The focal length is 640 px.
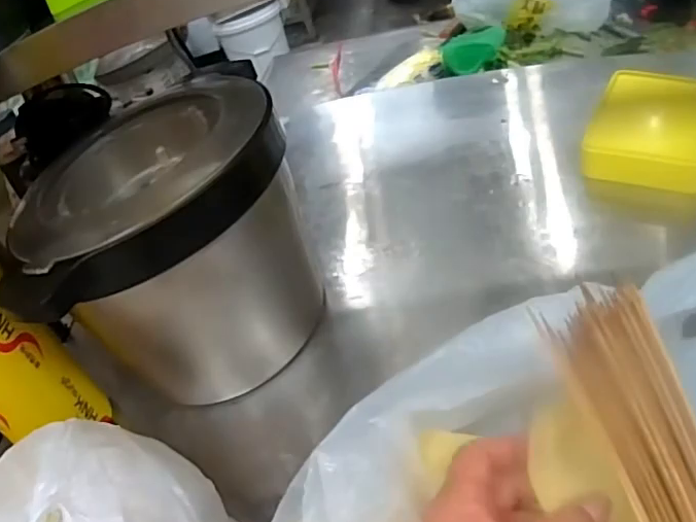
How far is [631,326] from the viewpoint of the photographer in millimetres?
252

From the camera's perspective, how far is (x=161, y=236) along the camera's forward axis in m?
0.37

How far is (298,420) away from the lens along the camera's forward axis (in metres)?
0.46

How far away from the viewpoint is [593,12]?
109.0 cm

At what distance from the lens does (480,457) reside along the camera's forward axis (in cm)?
28.3

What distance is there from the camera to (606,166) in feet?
1.79

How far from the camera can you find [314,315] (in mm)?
518

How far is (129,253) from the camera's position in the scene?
1.196 feet
